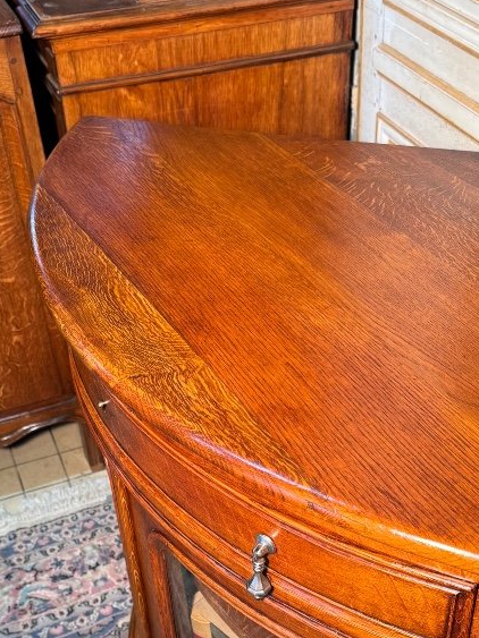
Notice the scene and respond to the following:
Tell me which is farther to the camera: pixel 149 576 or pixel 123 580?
pixel 123 580

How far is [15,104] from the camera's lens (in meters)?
1.29

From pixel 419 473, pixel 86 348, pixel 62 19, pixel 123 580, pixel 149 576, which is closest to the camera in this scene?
pixel 419 473

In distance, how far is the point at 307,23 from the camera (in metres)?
1.22

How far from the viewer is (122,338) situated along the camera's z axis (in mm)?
622

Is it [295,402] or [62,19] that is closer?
[295,402]

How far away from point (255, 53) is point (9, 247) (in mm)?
464

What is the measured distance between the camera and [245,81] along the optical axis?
4.11 ft

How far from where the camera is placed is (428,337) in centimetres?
61

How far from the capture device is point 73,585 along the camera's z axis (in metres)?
1.39

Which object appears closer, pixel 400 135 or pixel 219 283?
pixel 219 283

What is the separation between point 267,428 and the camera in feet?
1.78

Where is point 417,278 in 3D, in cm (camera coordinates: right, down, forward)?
(13, -3, 68)

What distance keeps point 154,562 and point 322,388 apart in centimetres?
29

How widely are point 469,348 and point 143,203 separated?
32cm

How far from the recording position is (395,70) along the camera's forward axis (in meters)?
1.14

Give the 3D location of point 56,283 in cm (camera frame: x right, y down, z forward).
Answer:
(-13, -2, 68)

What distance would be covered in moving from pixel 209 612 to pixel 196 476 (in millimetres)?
204

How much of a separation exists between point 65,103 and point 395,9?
1.38ft

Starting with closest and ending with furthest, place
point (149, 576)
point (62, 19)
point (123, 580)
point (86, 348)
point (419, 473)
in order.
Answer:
point (419, 473)
point (86, 348)
point (149, 576)
point (62, 19)
point (123, 580)

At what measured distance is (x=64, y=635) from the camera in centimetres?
131

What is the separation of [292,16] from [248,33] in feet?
0.20

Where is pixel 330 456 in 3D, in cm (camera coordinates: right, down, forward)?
(5, 8, 52)
